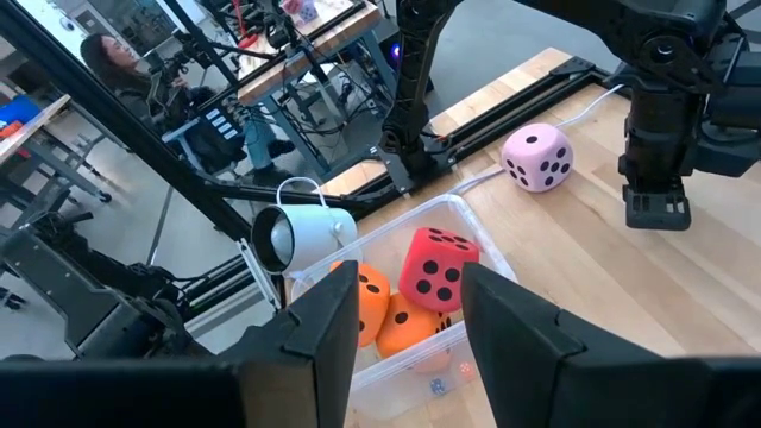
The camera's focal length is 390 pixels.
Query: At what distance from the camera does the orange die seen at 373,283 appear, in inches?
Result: 18.9 inches
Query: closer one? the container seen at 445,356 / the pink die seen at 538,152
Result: the container
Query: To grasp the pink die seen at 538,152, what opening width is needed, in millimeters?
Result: 104 millimeters
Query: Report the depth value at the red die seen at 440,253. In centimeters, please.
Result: 43.8 centimeters
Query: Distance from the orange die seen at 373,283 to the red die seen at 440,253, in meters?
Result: 0.096 meters
